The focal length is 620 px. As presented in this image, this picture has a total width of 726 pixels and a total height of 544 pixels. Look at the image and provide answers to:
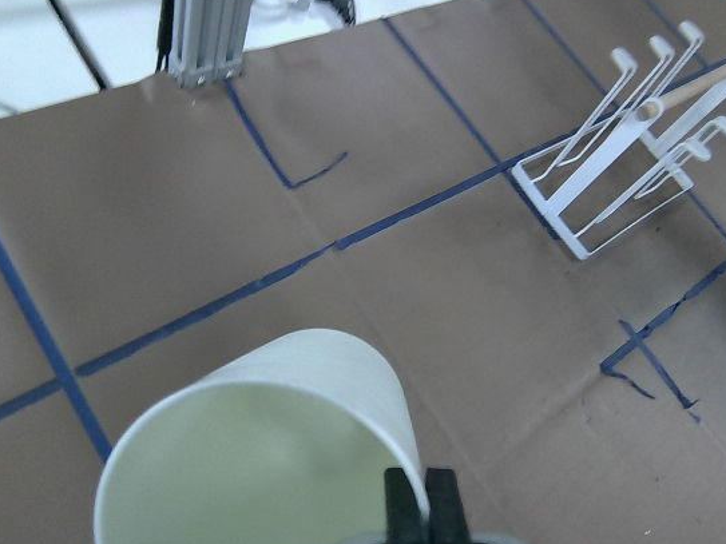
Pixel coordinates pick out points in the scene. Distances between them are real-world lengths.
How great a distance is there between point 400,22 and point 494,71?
0.132 meters

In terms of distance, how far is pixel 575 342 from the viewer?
2.041ft

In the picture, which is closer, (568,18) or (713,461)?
(713,461)

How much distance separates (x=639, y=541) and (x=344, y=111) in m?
0.508

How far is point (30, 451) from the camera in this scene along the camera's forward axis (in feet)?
1.426

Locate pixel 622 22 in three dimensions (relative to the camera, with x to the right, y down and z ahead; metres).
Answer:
(0.388, -0.374, 0.923)

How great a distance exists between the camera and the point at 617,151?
0.586 meters

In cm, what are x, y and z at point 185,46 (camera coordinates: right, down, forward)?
(-15.9, -20.3, 56.5)

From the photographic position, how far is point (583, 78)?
83.3 cm

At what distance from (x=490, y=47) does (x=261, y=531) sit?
734mm

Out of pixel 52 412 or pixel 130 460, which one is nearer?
pixel 130 460

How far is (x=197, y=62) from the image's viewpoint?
587mm

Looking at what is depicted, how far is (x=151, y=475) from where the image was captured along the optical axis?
0.168 m

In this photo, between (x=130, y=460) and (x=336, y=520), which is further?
(x=336, y=520)

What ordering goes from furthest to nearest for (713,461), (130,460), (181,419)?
(713,461) > (181,419) > (130,460)

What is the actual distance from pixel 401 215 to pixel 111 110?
0.290 m

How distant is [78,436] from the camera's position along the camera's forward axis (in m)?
0.448

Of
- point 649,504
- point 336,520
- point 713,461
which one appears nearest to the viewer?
point 336,520

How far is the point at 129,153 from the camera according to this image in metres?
0.567

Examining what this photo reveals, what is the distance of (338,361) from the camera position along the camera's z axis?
18.3 cm

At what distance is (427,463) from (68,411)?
0.921 feet

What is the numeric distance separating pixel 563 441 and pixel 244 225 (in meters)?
0.355

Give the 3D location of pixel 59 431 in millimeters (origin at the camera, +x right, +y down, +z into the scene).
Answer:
(-216, 114, 446)
